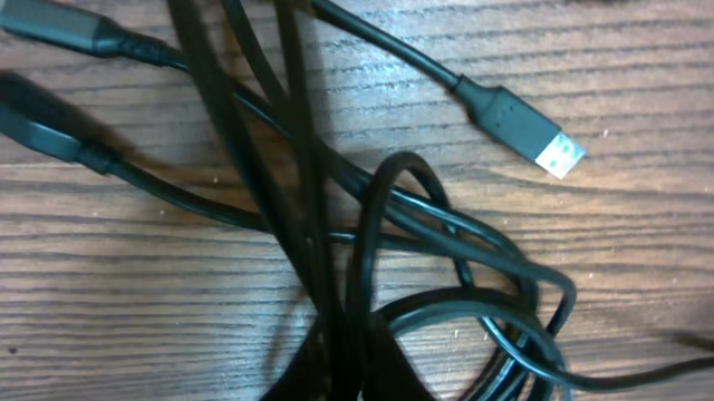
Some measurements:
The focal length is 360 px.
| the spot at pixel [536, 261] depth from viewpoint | 13.8 cm |
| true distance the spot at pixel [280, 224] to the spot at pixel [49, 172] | 6.8 cm |
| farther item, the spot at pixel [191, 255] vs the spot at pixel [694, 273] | the spot at pixel [694, 273] |
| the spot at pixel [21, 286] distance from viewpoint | 11.1 cm |
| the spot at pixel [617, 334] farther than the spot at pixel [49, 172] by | 5.0 cm |
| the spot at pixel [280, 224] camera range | 11.6 cm |
